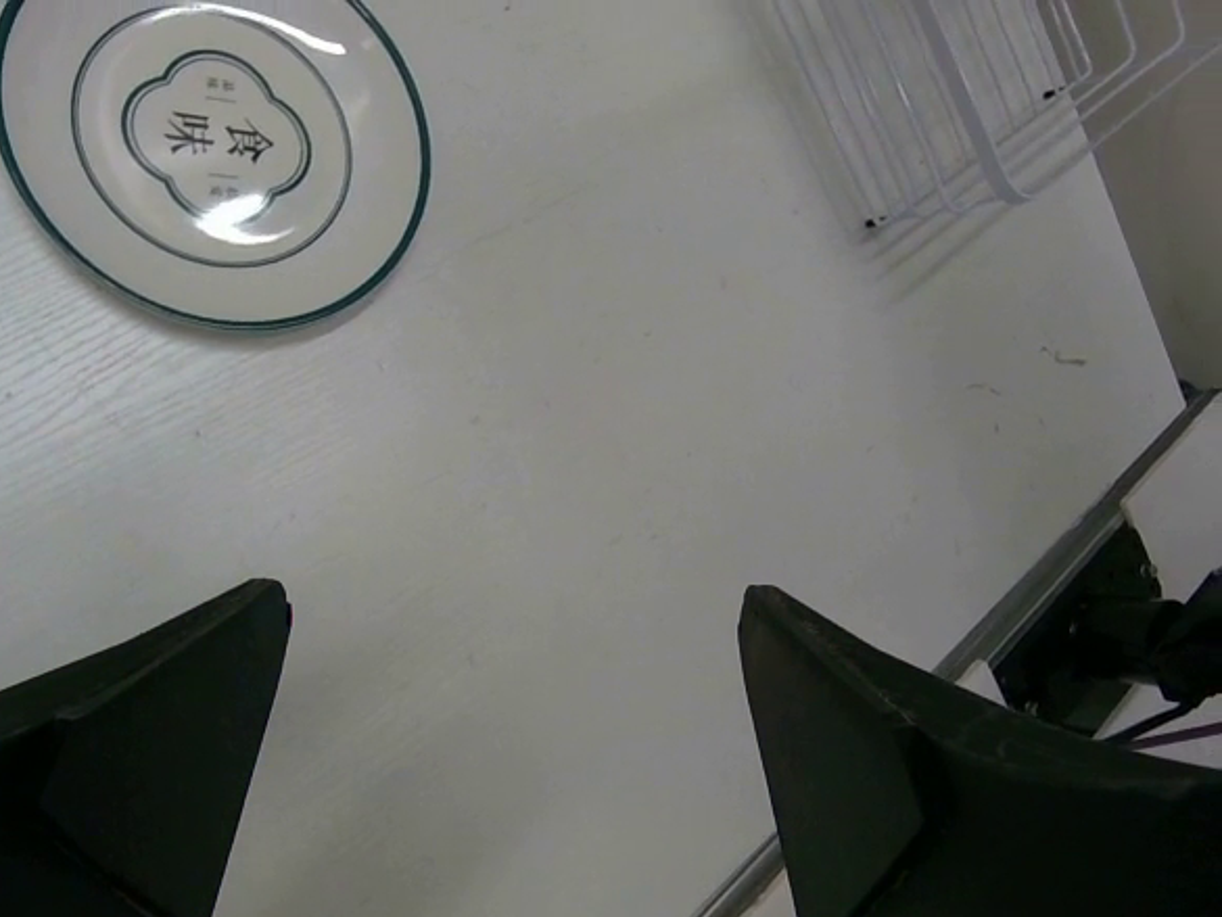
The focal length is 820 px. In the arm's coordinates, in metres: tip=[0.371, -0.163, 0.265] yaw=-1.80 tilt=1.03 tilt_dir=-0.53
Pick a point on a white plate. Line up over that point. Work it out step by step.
White plate: pixel (226, 157)
Spot straight below the gripper: (286, 579)
Offset right in the image ~ -0.033 m
Offset up in the image ~ 0.190 m
Image right, in the arm's axes = (cos(yaw), sin(yaw)) = (cos(-1.80), sin(-1.80)) = (-0.227, -0.974)
Image up, in the arm's axes = (-sin(yaw), cos(yaw)) = (0.974, -0.227)
Move = offset right * image right + offset up * image up = -0.033 * (-0.227, -0.974) + 0.190 * (0.974, -0.227) = (0.193, -0.011) m
Target = tip + move = (0.371, -0.163) + (0.193, -0.011) = (0.564, -0.174) m
Length of the move = sqrt(0.193**2 + (-0.011)**2) = 0.193 m
Already lined up (within 0.02 m)? 0.193 >= 0.02, so no
